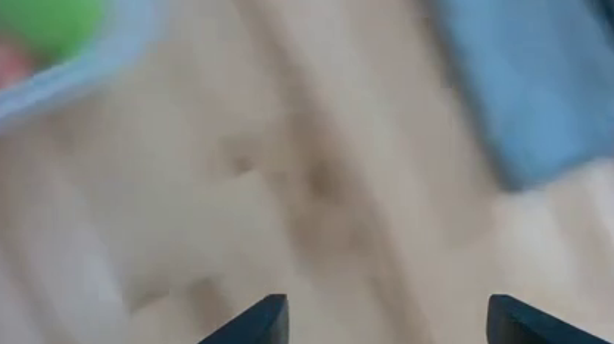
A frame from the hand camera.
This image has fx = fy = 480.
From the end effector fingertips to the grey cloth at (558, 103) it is 0.283 m.
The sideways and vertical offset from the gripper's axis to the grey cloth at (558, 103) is 0.132 m to the right and 0.023 m up.
